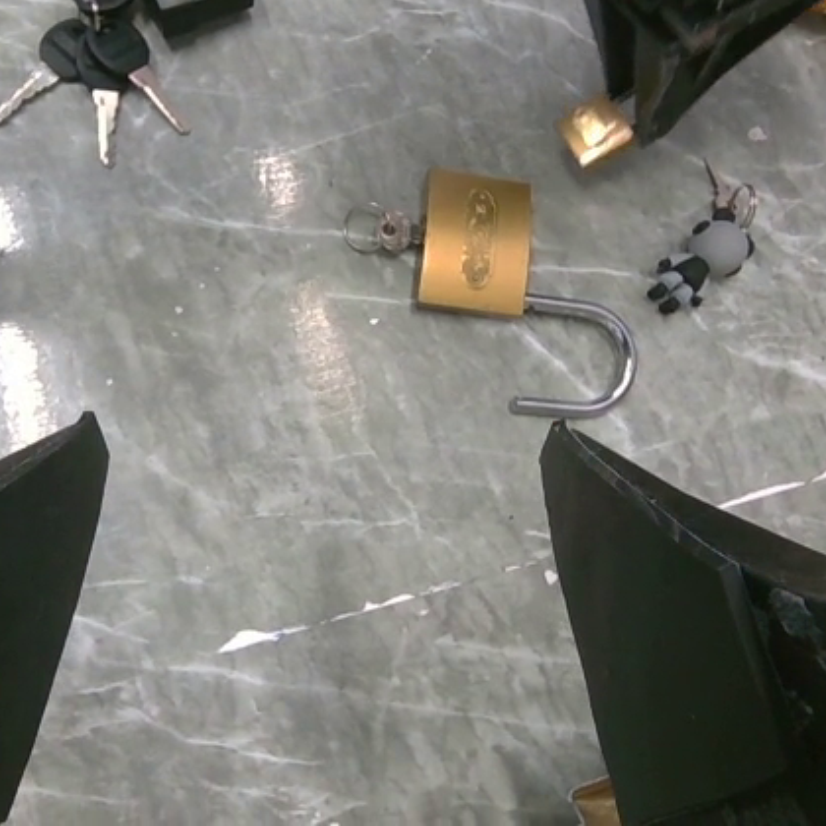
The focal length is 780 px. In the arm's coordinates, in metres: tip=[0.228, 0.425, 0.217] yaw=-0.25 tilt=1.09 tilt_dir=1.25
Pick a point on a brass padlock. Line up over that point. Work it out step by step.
Brass padlock: pixel (474, 235)
Where the gripper would land: (281, 486)
Error right in the image ≈ 0.087 m
Error up in the image ≈ 0.114 m
Image right, in the arm's axes = (cos(yaw), sin(yaw)) = (cos(-0.25), sin(-0.25)) = (0.969, -0.247)
Image up, in the arm's axes = (-sin(yaw), cos(yaw)) = (0.247, 0.969)
Move = error right * image right + error up * image up = 0.087 * (0.969, -0.247) + 0.114 * (0.247, 0.969) = (0.112, 0.089) m
Goal = tip + move = (0.228, 0.425) + (0.112, 0.089) = (0.340, 0.514) m
Distance to move = sqrt(0.112^2 + 0.089^2) = 0.143 m
Lined up before the move (within 0.02 m)? 0.143 >= 0.02, so no
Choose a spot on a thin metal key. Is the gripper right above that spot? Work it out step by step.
Thin metal key: pixel (59, 48)
Where the gripper would land: (281, 486)
Error right in the image ≈ -0.107 m
Error up in the image ≈ 0.201 m
Image right, in the arm's axes = (cos(yaw), sin(yaw)) = (cos(-0.25), sin(-0.25)) = (0.969, -0.247)
Image up, in the arm's axes = (-sin(yaw), cos(yaw)) = (0.247, 0.969)
Move = error right * image right + error up * image up = -0.107 * (0.969, -0.247) + 0.201 * (0.247, 0.969) = (-0.054, 0.221) m
Goal = tip + move = (0.228, 0.425) + (-0.054, 0.221) = (0.174, 0.646) m
Distance to move = sqrt((-0.054)^2 + 0.221^2) = 0.228 m
Lined up (within 0.02 m)? 0.228 >= 0.02, so no
